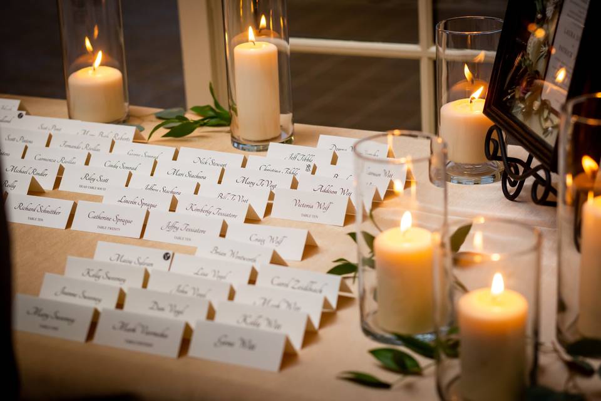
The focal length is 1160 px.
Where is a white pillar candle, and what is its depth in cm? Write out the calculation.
Location: (405, 278)
Endpoints: (404, 214), (406, 333)
Size in the image = √((406 - 404)² + (333 - 214)²) = 119 px
True size ≈ 11.5 cm
Depth = focal length × true size / size in the image = 1160 × 11.5 / 119 = 112.1 cm
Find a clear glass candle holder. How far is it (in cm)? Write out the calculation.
Location: (399, 234)
Endpoints: (393, 343), (404, 132)
Size in the image = √((404 - 393)² + (343 - 132)²) = 211 px
True size ≈ 20.4 cm
Depth = focal length × true size / size in the image = 1160 × 20.4 / 211 = 112.2 cm
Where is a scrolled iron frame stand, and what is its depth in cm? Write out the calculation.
Location: (514, 173)
Endpoints: (486, 138), (553, 205)
Size in the image = √((553 - 486)² + (205 - 138)²) = 95 px
True size ≈ 11.9 cm
Depth = focal length × true size / size in the image = 1160 × 11.9 / 95 = 145.3 cm
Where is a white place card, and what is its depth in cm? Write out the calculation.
Location: (238, 345)
Endpoints: (193, 338), (283, 353)
Size in the image = √((283 - 193)² + (353 - 338)²) = 91 px
True size ≈ 9.0 cm
Depth = focal length × true size / size in the image = 1160 × 9.0 / 91 = 114.7 cm
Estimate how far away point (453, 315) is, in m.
1.034
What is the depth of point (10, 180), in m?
1.551
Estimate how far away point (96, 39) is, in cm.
180.1
